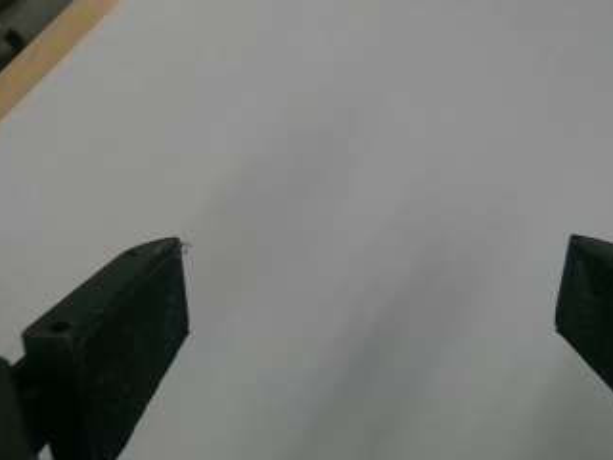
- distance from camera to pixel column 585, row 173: 18cm
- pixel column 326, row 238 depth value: 20cm
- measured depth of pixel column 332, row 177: 21cm
